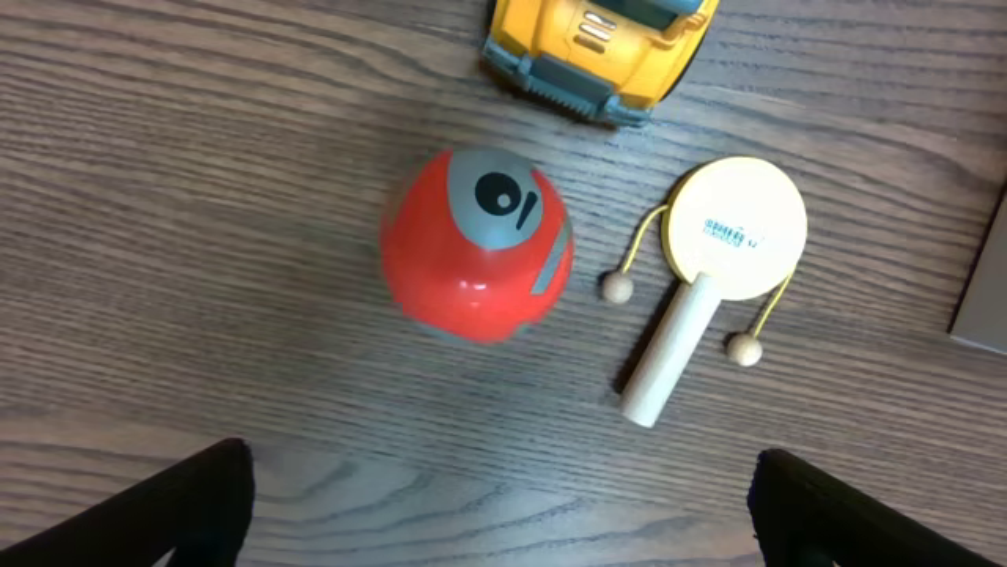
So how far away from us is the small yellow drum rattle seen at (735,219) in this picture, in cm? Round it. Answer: 18 centimetres, roughly.
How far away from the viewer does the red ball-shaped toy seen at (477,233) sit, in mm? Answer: It's 128 millimetres away.
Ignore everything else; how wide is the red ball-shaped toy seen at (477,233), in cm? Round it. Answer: Roughly 5 centimetres.
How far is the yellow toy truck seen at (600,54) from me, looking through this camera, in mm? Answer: I'd estimate 136 millimetres.
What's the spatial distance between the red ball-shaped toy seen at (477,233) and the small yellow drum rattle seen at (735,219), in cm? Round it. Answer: Around 10 centimetres, point to point.
